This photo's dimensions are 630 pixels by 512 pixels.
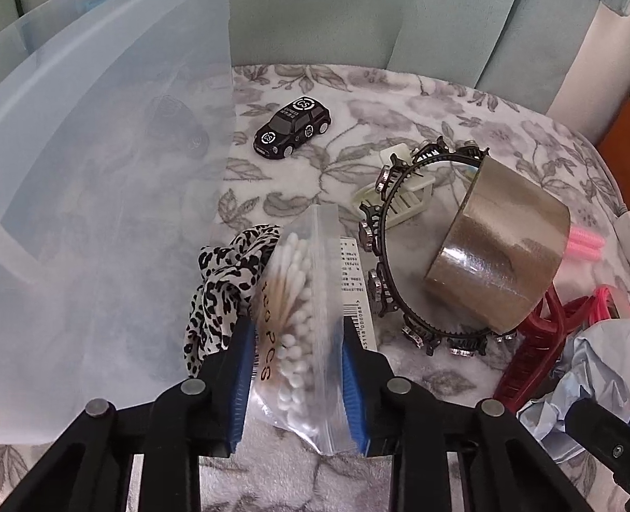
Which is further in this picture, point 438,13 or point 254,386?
point 438,13

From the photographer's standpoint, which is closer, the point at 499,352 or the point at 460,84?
the point at 499,352

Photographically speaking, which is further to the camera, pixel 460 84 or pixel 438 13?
pixel 460 84

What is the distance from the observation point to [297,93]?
297 mm

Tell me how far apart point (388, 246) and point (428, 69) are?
22.8 cm

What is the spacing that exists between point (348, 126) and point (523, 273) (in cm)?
20.3

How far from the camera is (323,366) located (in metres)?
0.107

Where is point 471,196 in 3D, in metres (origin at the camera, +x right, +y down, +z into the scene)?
(0.072, -0.026, 0.131)

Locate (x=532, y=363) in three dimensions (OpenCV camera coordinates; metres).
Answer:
(0.131, 0.064, 0.150)

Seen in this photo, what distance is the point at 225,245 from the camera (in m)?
0.204

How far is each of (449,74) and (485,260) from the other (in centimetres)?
27.1

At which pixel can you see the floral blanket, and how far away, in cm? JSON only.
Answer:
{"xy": [292, 501], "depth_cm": 12.8}

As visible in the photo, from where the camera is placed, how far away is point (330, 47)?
286 mm

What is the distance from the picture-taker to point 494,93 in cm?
30.7

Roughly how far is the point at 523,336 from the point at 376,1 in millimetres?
312

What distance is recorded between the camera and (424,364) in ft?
0.552

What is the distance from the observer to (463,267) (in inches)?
5.35

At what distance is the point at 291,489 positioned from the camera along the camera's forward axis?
0.131 metres
